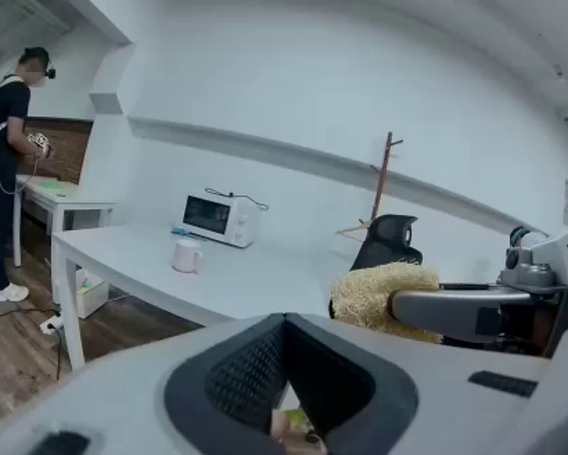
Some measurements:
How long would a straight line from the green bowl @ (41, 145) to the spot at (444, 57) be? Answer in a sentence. I can't see the green bowl here.
Looking at this photo, what's the depth of the cup? Answer in a sentence. The camera is 63 centimeters from the cup.
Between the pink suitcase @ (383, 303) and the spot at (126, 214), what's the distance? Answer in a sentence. No pink suitcase in view, so I can't say.
